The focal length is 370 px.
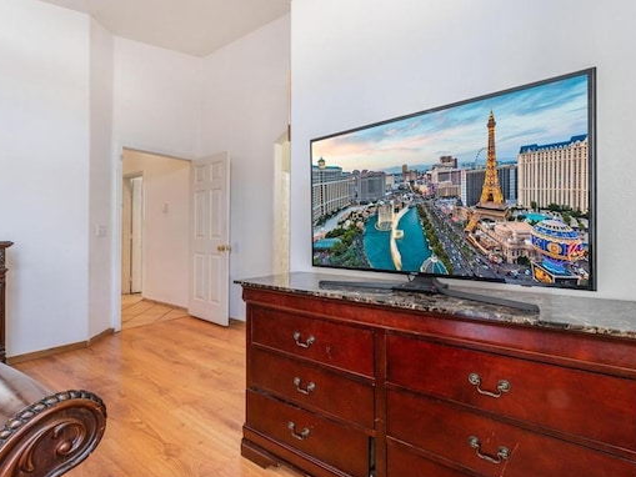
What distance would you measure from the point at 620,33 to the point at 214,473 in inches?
99.4

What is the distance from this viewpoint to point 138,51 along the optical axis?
14.2ft

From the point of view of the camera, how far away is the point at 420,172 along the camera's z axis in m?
1.70

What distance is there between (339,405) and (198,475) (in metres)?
0.81

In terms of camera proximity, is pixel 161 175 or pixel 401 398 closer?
pixel 401 398

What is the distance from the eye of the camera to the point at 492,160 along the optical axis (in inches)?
58.6

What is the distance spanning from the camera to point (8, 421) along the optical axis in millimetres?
557

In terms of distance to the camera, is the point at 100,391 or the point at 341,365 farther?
the point at 100,391

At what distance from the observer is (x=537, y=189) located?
1369 mm

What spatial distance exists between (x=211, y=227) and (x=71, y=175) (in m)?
1.47

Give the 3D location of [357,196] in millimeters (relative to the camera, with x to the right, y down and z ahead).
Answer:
(221, -227, 1963)

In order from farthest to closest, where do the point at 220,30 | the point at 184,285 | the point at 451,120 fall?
the point at 184,285, the point at 220,30, the point at 451,120

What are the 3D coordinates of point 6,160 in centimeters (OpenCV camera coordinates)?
(-263, -66, 329)

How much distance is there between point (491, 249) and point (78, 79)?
401cm

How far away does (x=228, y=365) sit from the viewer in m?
3.16

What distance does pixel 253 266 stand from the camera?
426 centimetres

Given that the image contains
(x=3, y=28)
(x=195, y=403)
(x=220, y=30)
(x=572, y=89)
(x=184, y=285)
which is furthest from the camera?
(x=184, y=285)

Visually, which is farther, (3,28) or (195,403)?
(3,28)

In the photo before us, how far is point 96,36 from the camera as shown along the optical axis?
3841 millimetres

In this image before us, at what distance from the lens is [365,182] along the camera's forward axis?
192 centimetres

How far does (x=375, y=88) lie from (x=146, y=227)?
4924 mm

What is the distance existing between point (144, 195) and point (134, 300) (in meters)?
1.67

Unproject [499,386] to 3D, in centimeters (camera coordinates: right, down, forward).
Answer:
(56, 45, 109)
